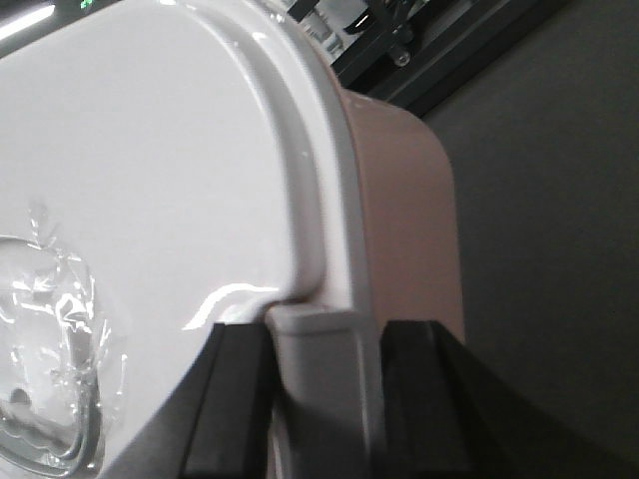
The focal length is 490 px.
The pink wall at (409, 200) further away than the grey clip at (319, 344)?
yes
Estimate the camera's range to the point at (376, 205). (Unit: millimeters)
About 123 millimetres.
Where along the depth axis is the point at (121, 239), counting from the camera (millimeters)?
Maybe 145 millimetres.
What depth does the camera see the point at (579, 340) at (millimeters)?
It's about 438 millimetres away.
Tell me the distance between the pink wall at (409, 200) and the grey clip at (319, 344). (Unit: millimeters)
54 millimetres
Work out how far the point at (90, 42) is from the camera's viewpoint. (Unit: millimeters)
Its depth is about 151 millimetres.
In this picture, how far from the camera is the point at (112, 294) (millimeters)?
149 millimetres or so.
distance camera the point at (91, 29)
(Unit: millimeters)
Close to 151 millimetres.
